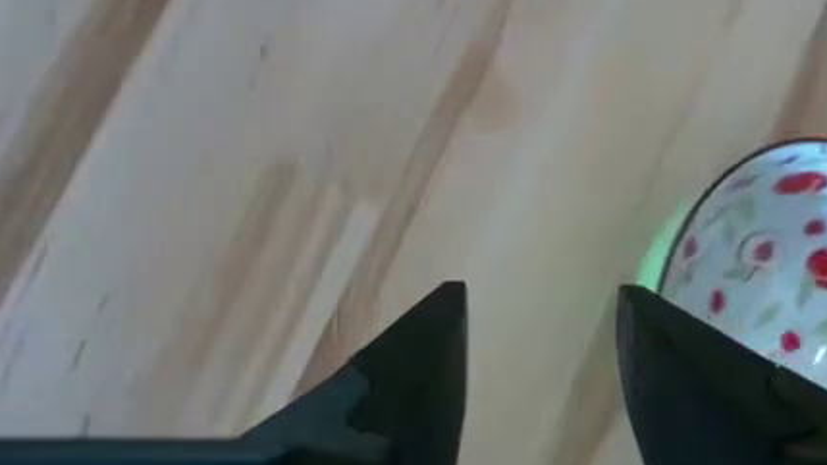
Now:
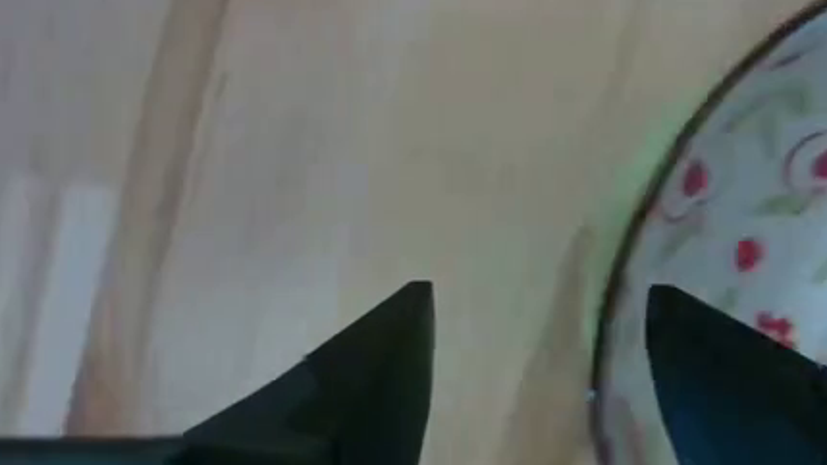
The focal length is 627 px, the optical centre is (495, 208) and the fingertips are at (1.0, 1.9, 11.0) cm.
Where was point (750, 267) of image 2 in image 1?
[720, 311]
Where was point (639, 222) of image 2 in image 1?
[666, 269]
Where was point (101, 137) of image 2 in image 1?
[381, 176]
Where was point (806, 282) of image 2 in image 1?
[751, 325]
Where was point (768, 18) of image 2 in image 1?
[736, 154]
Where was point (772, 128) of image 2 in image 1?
[732, 226]
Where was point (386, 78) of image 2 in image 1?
[533, 169]
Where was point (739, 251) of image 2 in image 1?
[713, 299]
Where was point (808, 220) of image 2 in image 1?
[751, 286]
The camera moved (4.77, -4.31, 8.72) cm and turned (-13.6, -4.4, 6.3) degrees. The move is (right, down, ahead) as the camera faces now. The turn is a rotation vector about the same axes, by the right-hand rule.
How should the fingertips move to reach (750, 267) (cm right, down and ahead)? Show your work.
In image 1: (720, 311)
Lens distortion: small
Without the rotation = (720, 311) rotated by (13.6, 4.4, -6.3) degrees = (777, 134)
Shift in y = 134 - 267 = -133 px
Pixels from centre = 134 - 208 = -74 px
Depth = (focal length · move down - pixels from centre · move ahead) / shift = (627 · (-4.31) - (-74) · 8.72) / (-133) = (-2702.37 - (-645.28)) / (-133) = -2057.09 / (-133) = 15.5 cm
Right of the camera = (x - centre x) · depth / focal length = (750 - 495) · 15.5 / 627 = 6.3 cm
Down from the camera = (y - centre y) · depth / focal length = (267 - 208) · 15.5 / 627 = 1.5 cm
Offset = (right, down, depth) - fingertips = (6.3, 1.5, 15.5) - (1.0, 1.9, 11.0) = (5.3, -0.4, 4.5) cm
If I closed now, would that point be between the fingertips? no
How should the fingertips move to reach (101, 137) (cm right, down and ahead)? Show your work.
In image 1: (381, 176)
Lens distortion: small
Without the rotation = (381, 176) rotated by (13.6, 4.4, -6.3) degrees = (416, 34)
Shift in x = 416 - 101 = 315 px
Pixels from centre = 416 - 495 = -79 px
Depth = (focal length · move right - pixels from centre · move ahead) / shift = (627 · 4.77 - (-79) · 8.72) / 315 = (2990.79 - (-688.88)) / 315 = 3679.67 / 315 = 11.7 cm
Right of the camera = (x - centre x) · depth / focal length = (101 - 495) · 11.7 / 627 = -7.4 cm
Down from the camera = (y - centre y) · depth / focal length = (137 - 208) · 11.7 / 627 = -1.3 cm
Offset = (right, down, depth) - fingertips = (-7.4, -1.3, 11.7) - (1.0, 1.9, 11.0) = (-8.4, -3.2, 0.7) cm
If I closed now, would that point be between the fingertips? no
